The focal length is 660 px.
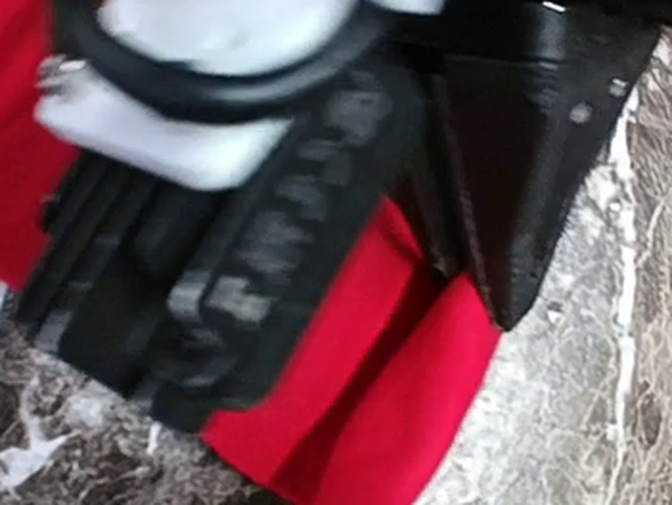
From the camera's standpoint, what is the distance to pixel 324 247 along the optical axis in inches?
2.88

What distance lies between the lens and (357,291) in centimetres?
15.9

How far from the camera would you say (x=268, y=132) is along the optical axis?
0.06m

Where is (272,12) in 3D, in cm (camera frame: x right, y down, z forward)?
(-0.6, -2.4, 6.2)

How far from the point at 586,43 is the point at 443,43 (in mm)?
24

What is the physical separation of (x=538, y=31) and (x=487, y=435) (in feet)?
0.36

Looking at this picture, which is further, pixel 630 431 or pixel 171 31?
pixel 630 431

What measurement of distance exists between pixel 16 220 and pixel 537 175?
0.397ft

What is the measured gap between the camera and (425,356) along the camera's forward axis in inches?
5.73

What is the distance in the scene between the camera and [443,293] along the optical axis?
0.494ft

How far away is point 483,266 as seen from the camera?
0.450 feet

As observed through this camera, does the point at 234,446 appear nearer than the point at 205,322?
No

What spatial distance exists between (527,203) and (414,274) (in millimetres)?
51

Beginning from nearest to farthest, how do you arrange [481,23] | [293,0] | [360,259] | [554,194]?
[293,0] < [481,23] < [554,194] < [360,259]

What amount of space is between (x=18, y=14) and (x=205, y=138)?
0.453 feet

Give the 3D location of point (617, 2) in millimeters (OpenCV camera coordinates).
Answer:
(42, -38, 88)

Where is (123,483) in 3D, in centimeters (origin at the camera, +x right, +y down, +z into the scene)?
(-5.0, 5.4, 14.3)

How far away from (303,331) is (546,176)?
6.0cm

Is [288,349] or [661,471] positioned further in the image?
[661,471]

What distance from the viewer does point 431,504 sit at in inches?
6.16

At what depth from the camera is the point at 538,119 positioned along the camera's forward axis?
9.7cm

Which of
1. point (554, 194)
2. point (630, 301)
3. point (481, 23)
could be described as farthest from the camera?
point (630, 301)

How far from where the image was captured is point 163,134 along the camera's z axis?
0.06 m
